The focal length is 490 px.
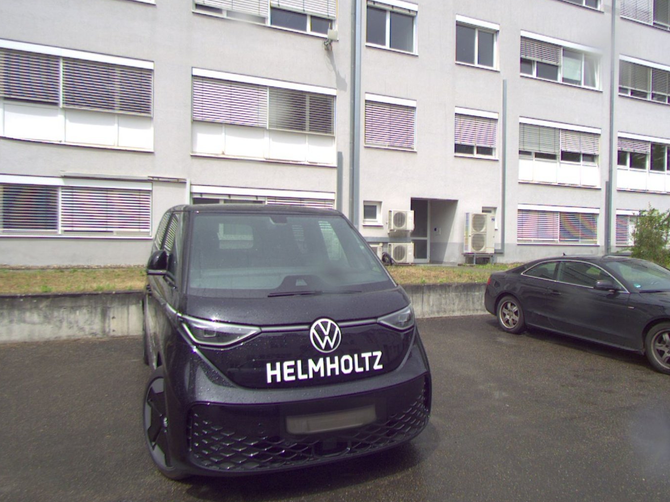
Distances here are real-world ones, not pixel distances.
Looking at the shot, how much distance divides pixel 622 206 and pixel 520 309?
1455 cm

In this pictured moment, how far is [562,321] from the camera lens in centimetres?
743

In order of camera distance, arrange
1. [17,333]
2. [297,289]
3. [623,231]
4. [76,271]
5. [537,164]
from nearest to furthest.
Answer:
1. [297,289]
2. [17,333]
3. [76,271]
4. [537,164]
5. [623,231]

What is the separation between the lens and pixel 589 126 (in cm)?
1903

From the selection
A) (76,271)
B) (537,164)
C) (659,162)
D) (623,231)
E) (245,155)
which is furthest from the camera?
(659,162)

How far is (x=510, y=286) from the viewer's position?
8451 millimetres

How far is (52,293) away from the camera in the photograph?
712cm

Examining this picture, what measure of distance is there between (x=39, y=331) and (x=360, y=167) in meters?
10.2

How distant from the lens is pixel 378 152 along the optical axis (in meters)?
15.4

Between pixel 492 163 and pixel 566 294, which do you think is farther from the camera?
pixel 492 163

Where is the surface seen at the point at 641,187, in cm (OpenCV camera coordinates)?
(1282, -255, 2041)

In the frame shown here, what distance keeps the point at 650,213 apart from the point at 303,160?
12.9 m

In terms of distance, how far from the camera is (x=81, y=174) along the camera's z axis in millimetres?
12061

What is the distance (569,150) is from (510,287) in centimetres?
1536

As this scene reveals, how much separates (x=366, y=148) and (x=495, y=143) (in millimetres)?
5210

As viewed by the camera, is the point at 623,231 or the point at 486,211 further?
the point at 623,231

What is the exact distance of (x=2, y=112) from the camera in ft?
38.1

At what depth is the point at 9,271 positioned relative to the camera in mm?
10737

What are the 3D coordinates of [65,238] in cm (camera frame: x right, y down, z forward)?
(-665, -28, 1201)

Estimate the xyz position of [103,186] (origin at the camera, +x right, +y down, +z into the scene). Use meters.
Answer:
(-5.88, -1.58, 12.36)

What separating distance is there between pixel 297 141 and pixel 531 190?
900 centimetres

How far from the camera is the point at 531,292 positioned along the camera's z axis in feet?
26.3
